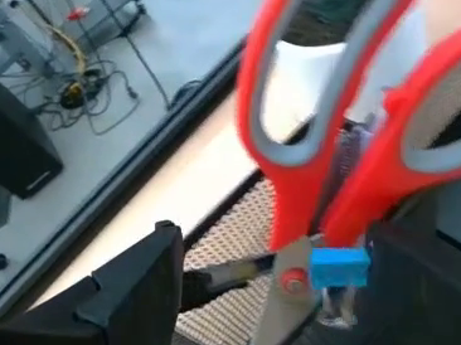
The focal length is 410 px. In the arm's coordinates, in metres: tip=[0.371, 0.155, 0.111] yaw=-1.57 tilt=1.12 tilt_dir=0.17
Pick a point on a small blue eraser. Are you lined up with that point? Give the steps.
Small blue eraser: pixel (339, 265)
Going straight down, the gripper lands at: (295, 275)
Error right in the image ≈ 0.015 m
Error up in the image ≈ -0.009 m, after correcting for the viewing angle (in raw pixels, the point is above the landing spot)
Image right, in the arm's axes = (cos(yaw), sin(yaw)) = (cos(-1.57), sin(-1.57)) = (0.001, -1.000)
Image up, in the arm's axes = (-sin(yaw), cos(yaw)) = (1.000, 0.001)
Move = error right × image right + error up × image up = 0.015 × (0.001, -1.000) + (-0.009) × (1.000, 0.001) = (-0.009, -0.015) m
Target = tip + move = (0.371, 0.155) + (-0.009, -0.015) = (0.362, 0.140) m
Length of the move = √((-0.009)² + (-0.015)²) = 0.017 m
Lined up (within 0.02 m)? 0.017 < 0.02, so yes
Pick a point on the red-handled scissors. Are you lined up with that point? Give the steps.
Red-handled scissors: pixel (398, 169)
Going straight down, the gripper lands at: (295, 275)
Error right in the image ≈ 0.036 m
Error up in the image ≈ 0.016 m
Image right, in the arm's axes = (cos(yaw), sin(yaw)) = (cos(-1.57), sin(-1.57)) = (0.001, -1.000)
Image up, in the arm's axes = (-sin(yaw), cos(yaw)) = (1.000, 0.001)
Move = error right × image right + error up × image up = 0.036 × (0.001, -1.000) + 0.016 × (1.000, 0.001) = (0.016, -0.036) m
Target = tip + move = (0.371, 0.155) + (0.016, -0.036) = (0.387, 0.119) m
Length of the move = √(0.016² + (-0.036)²) = 0.039 m
Lined up (within 0.02 m)? 0.039 ≥ 0.02, so no
